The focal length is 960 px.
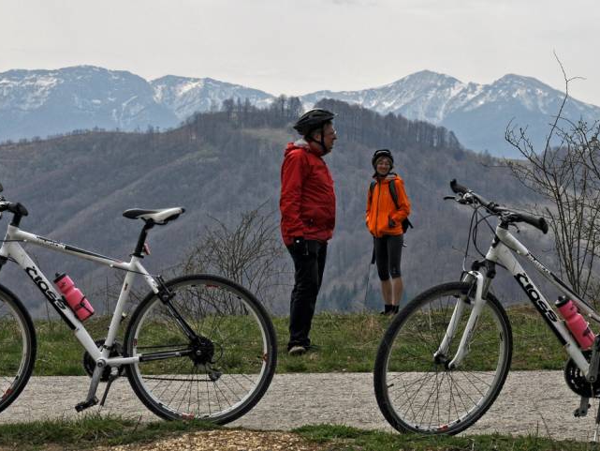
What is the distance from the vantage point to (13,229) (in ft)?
18.9

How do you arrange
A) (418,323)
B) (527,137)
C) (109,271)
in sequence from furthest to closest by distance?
(527,137), (109,271), (418,323)

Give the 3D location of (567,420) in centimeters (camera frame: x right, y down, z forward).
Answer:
(160, 117, 569)

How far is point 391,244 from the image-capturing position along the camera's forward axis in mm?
11266

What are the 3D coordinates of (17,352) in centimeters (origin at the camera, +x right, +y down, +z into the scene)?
(-171, 77, 583)

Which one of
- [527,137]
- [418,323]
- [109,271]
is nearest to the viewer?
[418,323]

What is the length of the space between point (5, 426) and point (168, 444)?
1078 millimetres

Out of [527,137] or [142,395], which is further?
[527,137]

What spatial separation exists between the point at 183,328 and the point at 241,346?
0.37 metres

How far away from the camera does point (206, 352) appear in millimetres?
5757

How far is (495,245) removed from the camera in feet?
17.0

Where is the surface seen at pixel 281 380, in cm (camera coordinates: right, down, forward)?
(-14, 118, 734)

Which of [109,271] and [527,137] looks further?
[527,137]

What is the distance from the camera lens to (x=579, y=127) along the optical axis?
39.3 feet

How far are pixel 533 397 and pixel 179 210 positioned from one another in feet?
8.90

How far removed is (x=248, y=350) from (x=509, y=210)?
182 cm

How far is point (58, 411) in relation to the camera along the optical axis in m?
6.13

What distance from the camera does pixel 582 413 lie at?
16.9ft

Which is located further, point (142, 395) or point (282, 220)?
point (282, 220)

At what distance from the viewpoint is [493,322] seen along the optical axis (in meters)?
5.29

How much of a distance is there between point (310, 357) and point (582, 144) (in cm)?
540

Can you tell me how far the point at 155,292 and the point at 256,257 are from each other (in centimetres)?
1060

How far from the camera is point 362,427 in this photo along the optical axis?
5.54 metres
